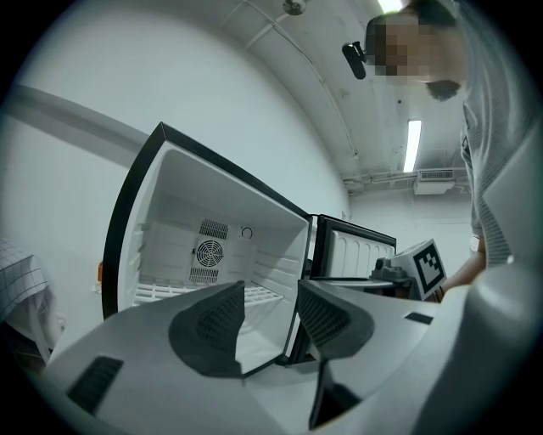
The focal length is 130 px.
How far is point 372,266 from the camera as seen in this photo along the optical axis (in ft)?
1.245

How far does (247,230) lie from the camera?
47.4 cm

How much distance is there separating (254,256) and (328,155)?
2609 mm

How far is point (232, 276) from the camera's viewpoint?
424 millimetres

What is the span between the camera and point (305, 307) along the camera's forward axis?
3.29 inches

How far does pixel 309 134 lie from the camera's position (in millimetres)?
1709

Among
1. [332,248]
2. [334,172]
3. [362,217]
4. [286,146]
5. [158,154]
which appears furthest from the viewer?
[362,217]

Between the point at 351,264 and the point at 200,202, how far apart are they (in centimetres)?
49.8

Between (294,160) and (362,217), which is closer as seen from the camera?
(294,160)

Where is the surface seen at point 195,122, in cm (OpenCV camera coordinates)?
(-46.8, -59.1, 61.1)

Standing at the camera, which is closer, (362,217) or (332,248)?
(332,248)

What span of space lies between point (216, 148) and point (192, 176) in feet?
2.253

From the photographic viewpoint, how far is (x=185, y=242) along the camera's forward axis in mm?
321

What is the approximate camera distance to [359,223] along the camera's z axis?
315.3 centimetres

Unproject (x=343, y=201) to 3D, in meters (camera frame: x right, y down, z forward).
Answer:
(1.716, -0.418, 2.862)

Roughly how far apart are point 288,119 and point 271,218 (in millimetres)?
1560

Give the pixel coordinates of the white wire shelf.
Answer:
[165, 292]

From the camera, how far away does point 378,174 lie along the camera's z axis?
2539 millimetres

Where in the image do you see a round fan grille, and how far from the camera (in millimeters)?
[207,252], 362 millimeters
